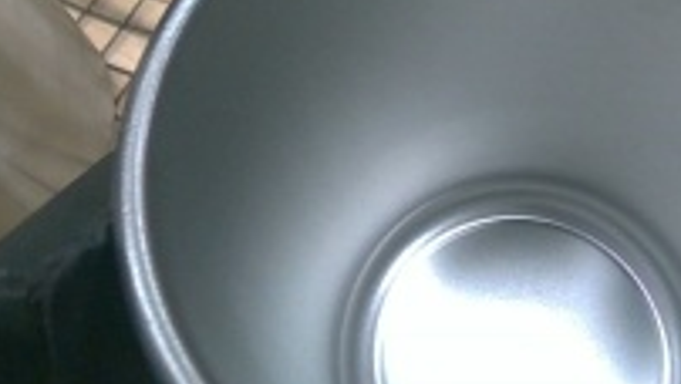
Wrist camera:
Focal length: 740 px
Is there a steel cup in view?
Answer: Yes.
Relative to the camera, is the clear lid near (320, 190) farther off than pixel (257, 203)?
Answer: I can't answer that: there isn't a clear lid in the photo.
